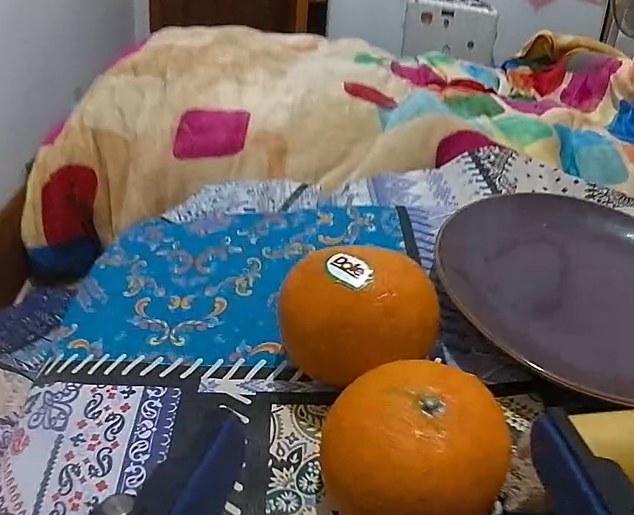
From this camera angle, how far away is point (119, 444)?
16.3 centimetres

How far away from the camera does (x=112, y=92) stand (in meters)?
0.59

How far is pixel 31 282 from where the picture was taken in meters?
0.55

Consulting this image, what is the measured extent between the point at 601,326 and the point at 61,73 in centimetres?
203.8

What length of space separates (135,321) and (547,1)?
2242 mm

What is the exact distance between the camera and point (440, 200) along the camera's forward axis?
43.2cm

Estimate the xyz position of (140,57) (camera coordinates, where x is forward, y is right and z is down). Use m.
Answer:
(0.640, -0.293, -0.322)

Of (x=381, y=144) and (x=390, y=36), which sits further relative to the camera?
(x=390, y=36)

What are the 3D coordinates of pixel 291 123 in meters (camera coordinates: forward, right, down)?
(0.524, -0.033, -0.160)

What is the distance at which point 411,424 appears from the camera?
0.12 meters

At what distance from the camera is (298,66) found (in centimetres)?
73.6

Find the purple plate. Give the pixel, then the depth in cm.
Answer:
(590, 300), 22.1 cm

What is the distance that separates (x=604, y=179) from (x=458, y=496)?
56.2 cm

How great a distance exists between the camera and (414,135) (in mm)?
473

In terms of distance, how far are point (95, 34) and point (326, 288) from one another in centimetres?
229.5

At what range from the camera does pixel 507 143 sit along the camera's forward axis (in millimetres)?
536

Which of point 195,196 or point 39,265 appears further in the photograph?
point 39,265

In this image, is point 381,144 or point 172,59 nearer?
point 381,144
